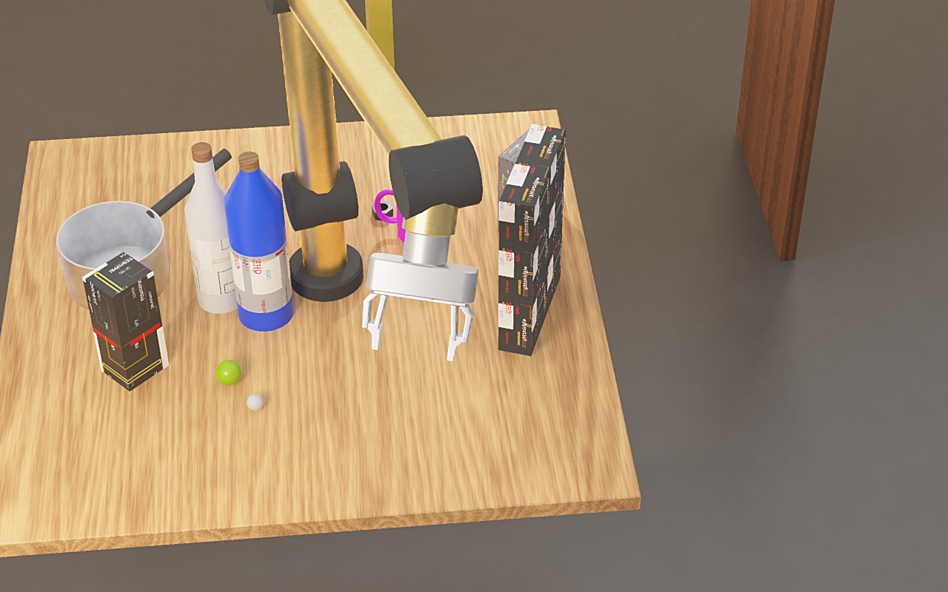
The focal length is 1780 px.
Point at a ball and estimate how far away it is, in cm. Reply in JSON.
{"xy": [255, 402], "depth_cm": 265.8}
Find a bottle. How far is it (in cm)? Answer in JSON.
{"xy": [258, 248], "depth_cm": 268.9}
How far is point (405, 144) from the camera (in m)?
2.305
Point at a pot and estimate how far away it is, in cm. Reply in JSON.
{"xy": [118, 234], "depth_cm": 293.8}
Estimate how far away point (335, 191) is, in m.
2.741
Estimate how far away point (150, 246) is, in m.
2.937
